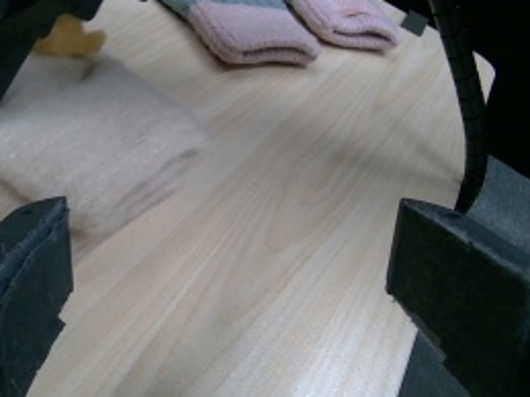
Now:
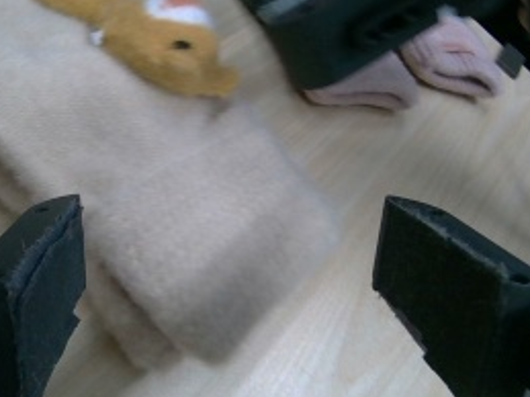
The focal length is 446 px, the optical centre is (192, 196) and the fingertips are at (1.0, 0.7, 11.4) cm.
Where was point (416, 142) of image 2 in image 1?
[328, 86]
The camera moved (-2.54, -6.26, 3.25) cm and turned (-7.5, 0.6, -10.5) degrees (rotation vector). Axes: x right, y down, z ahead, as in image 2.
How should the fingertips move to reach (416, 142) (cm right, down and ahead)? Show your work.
In image 1: (328, 86)
Lens distortion: small
Without the rotation = (328, 86) rotated by (7.5, -0.6, 10.5) degrees = (352, 50)
Parallax in y = 50 − 142 = -92 px
Pixels from centre = 50 − 196 = -146 px
Depth = (focal length × move down − pixels from centre × move ahead) / parallax = (446 × (-6.26) − (-146) × 3.25) / (-92) = (-2791.96 − (-474.5)) / (-92) = -2317.46 / (-92) = 25.2 cm
Right of the camera = (x − centre x) × depth / focal length = (416 − 192) × 25.2 / 446 = 12.7 cm
Down from the camera = (y − centre y) × depth / focal length = (142 − 196) × 25.2 / 446 = -3.1 cm
From the fingertips = (right, down, depth) − fingertips = (12.7, -3.1, 25.2) − (1.0, 0.7, 11.4) = (11.7, -3.8, 13.8) cm
Between the fingers? no
